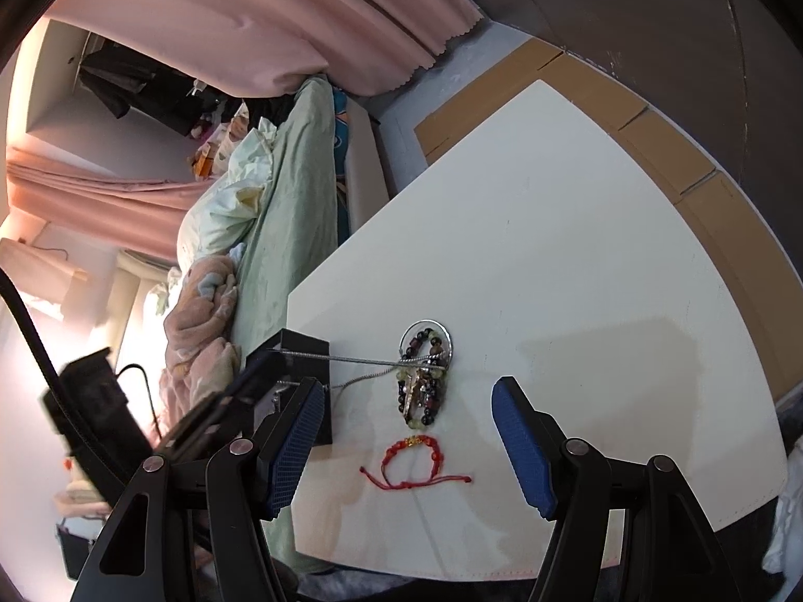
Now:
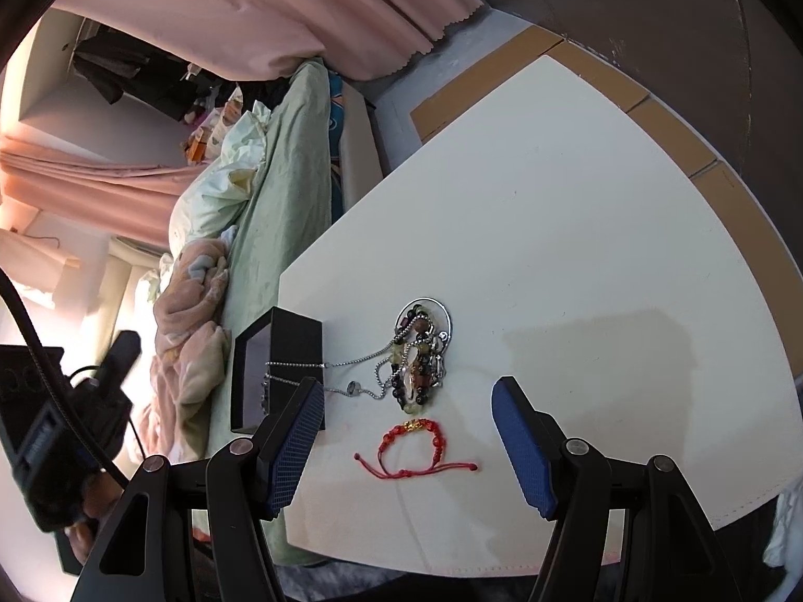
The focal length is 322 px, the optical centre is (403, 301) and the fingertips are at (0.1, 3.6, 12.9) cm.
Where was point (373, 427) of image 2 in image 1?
[377, 443]
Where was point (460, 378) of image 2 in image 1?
[460, 396]
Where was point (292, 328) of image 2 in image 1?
[301, 348]
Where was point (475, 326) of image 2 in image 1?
[476, 345]
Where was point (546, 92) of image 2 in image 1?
[539, 118]
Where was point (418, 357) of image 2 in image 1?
[420, 379]
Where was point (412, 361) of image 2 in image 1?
[414, 382]
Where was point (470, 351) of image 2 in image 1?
[470, 371]
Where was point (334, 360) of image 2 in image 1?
[341, 380]
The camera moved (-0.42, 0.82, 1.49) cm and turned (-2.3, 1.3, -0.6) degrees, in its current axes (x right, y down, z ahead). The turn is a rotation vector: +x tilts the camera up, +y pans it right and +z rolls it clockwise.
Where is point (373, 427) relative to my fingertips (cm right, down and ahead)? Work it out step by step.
In image 1: (377, 443)
Lens distortion: small
With the camera's turn undone = (377, 443) rotated by (2.3, -1.3, 0.6) degrees = (369, 428)
Disparity in x = 369 - 373 = -4 px, too small to triangulate
Depth ≈ 23.6 cm
Right of the camera ≈ -2.4 cm
Down from the camera ≈ 9.9 cm
From the fingertips = (right, down, depth) - fingertips = (-2.4, 9.9, 23.6) - (0.1, 3.6, 12.9) = (-2.5, 6.3, 10.7) cm
If I closed now, would that point be between the fingertips? no
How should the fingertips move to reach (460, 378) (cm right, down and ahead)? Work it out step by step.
In image 1: (460, 396)
Lens distortion: small
With the camera's turn undone = (460, 396) rotated by (2.3, -1.3, 0.6) degrees = (451, 382)
Disparity in x = 451 - 460 = -9 px, too small to triangulate
Depth ≈ 19.8 cm
Right of the camera ≈ 3.6 cm
Down from the camera ≈ 4.9 cm
From the fingertips = (right, down, depth) - fingertips = (3.6, 4.9, 19.8) - (0.1, 3.6, 12.9) = (3.5, 1.3, 6.9) cm
If I closed now, would that point be between the fingertips? no
